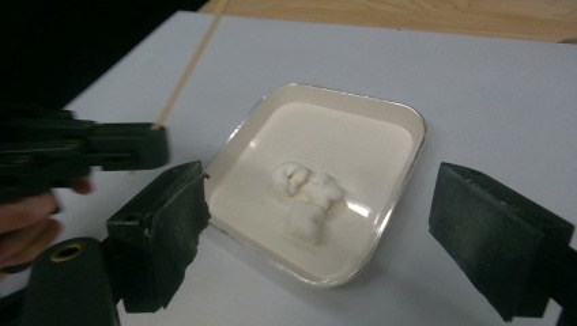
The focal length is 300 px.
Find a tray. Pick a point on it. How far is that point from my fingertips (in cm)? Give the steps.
Where the fingertips would meet: at (311, 180), depth ≈ 11.2 cm
Tray: at (349, 135), depth ≈ 24.8 cm
Forward = object depth − fingertip depth = 24.8 − 11.2 = 13.6 cm
Right of the fingertips ≈ 4.2 cm
Down from the fingertips ≈ -3.0 cm
Distance = √(forward² + right² + down²) = √(13.6² + 4.2² + (-3.0)²) = 14.5 cm
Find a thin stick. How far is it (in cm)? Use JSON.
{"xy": [157, 125], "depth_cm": 17.6}
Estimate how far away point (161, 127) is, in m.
0.176
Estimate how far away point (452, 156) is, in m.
0.211
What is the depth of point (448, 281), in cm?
16.8
